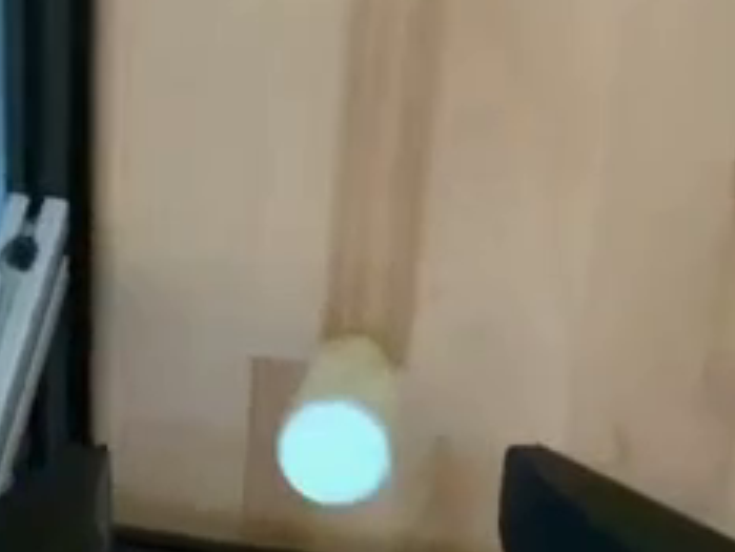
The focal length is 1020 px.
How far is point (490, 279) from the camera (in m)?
0.29
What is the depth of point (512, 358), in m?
0.29
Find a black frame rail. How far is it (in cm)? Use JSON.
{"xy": [52, 124], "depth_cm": 29.8}
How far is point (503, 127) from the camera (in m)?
0.27
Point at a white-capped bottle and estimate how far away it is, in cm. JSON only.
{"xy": [329, 446], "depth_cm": 24.3}
